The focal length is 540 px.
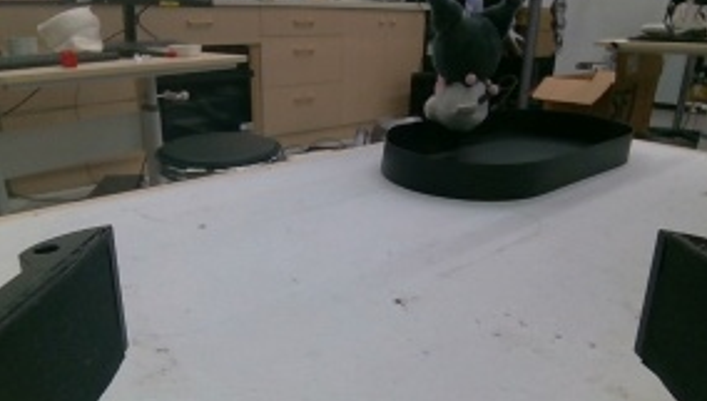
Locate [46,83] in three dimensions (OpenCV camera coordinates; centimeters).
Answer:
(-73.9, -28.1, 126.6)

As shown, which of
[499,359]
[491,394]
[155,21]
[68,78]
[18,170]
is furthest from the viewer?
[155,21]

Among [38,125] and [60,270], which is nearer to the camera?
[60,270]

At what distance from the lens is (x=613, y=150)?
511 millimetres

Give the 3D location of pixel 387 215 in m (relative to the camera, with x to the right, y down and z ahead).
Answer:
(0.023, 0.011, 0.391)

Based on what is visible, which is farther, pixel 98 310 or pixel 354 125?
pixel 354 125

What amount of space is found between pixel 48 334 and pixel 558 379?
0.20 metres

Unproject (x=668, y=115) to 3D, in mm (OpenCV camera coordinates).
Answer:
(1907, -511, 3386)

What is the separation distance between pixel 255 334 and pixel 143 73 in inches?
53.16

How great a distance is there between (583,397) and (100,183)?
92.17 inches

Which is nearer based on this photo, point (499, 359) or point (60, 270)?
point (60, 270)

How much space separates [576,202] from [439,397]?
0.27 m

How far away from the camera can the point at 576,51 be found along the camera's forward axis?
378.2 centimetres

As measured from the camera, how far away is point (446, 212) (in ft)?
1.30

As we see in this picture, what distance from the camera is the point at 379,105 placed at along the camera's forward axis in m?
3.40

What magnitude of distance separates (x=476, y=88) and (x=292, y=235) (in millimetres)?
272

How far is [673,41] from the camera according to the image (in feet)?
6.79

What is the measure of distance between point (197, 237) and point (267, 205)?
73 millimetres

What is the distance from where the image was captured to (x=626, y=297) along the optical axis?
28.4cm

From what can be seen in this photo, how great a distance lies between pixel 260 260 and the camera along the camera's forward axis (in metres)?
0.31

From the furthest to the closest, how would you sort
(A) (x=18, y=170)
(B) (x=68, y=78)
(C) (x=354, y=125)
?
(C) (x=354, y=125)
(A) (x=18, y=170)
(B) (x=68, y=78)

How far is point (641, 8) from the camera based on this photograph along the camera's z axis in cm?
354.9

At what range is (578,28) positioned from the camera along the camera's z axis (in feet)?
12.32
